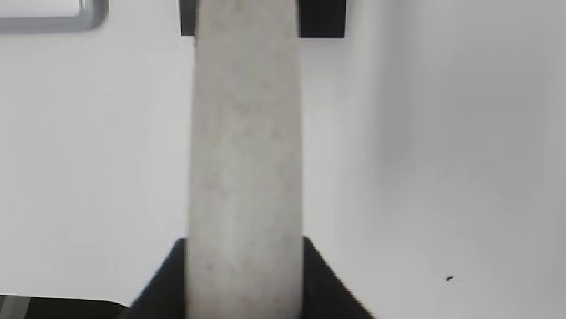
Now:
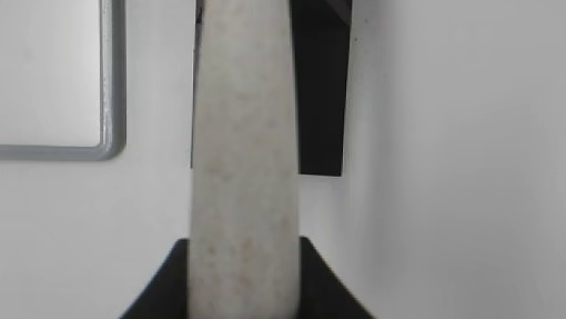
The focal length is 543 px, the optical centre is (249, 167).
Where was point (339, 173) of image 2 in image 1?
[341, 34]
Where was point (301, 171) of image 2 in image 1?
[300, 33]
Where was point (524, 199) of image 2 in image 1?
[544, 51]
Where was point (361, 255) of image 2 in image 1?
[365, 118]
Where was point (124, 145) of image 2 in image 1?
[107, 11]
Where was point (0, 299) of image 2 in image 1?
[5, 175]
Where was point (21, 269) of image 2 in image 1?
[20, 146]
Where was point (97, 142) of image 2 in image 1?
[76, 11]
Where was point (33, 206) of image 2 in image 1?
[21, 82]
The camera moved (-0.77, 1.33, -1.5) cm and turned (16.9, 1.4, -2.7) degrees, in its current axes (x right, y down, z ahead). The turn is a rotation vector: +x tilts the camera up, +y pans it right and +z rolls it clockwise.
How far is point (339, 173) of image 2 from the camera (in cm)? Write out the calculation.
Same point in image 1: (341, 34)
Lens distortion: small
Without the rotation = (341, 34) rotated by (-16.9, -1.4, 2.7) degrees = (327, 201)
Disparity in y = 201 - 173 = 28 px
Pixels from centre = 201 - 167 = 34 px
Depth = (focal length × move down - pixels from centre × move ahead) / disparity = (543 × 1.33 - 34 × (-1.5)) / 28 = (722.19 - (-51)) / 28 = 773.19 / 28 = 27.6 cm
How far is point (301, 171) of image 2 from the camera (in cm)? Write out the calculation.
Same point in image 1: (300, 33)
Lens distortion: small
Without the rotation = (300, 33) rotated by (-16.9, -1.4, 2.7) degrees = (288, 198)
Disparity in y = 198 - 171 = 27 px
Pixels from centre = 198 - 167 = 31 px
Depth = (focal length × move down - pixels from centre × move ahead) / disparity = (543 × 1.33 - 31 × (-1.5)) / 27 = (722.19 - (-46.5)) / 27 = 768.69 / 27 = 28.5 cm
